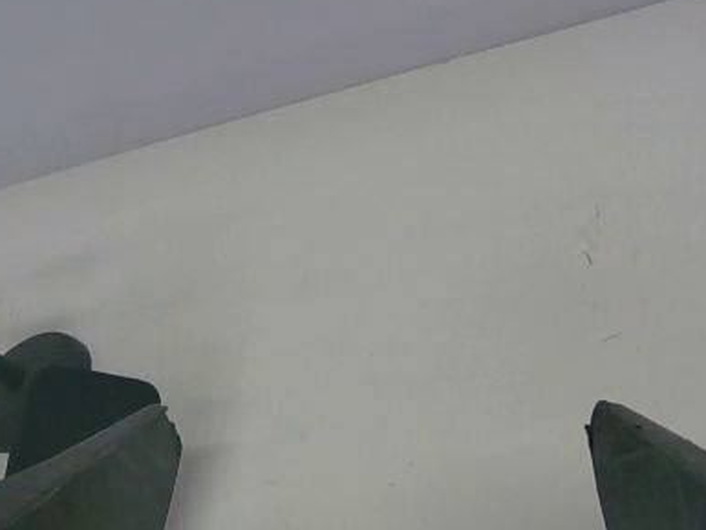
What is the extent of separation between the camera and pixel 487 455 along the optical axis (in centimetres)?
40.0

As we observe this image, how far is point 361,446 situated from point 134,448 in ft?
1.077

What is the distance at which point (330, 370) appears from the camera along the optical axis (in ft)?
1.621

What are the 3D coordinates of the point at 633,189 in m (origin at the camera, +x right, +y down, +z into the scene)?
(0.198, -0.053, 0.498)

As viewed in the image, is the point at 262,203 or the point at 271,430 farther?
the point at 262,203

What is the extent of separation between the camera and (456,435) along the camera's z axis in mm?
418

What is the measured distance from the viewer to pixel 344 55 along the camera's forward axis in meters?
0.728

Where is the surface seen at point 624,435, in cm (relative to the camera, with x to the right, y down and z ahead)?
(4.9, 3.1, 12.3)

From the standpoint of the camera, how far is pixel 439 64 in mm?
709

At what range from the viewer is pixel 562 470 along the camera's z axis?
37.6 centimetres

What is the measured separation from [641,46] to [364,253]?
0.295m

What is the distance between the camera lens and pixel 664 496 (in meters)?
0.104

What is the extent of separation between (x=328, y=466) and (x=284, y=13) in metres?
0.451

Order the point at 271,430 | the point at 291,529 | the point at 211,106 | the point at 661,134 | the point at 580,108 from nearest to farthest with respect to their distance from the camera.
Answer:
1. the point at 291,529
2. the point at 271,430
3. the point at 661,134
4. the point at 580,108
5. the point at 211,106

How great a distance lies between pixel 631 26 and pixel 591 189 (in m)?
0.204

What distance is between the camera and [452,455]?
40.9 cm

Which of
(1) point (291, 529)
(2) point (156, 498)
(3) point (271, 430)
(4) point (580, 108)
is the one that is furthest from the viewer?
(4) point (580, 108)

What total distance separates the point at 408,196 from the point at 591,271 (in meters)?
0.177

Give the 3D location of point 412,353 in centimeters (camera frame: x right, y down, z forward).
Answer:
(4.0, 6.0, 47.5)

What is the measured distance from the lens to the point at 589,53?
0.625 meters

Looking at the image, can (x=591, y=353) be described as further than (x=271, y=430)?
No

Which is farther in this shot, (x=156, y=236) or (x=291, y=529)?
(x=156, y=236)
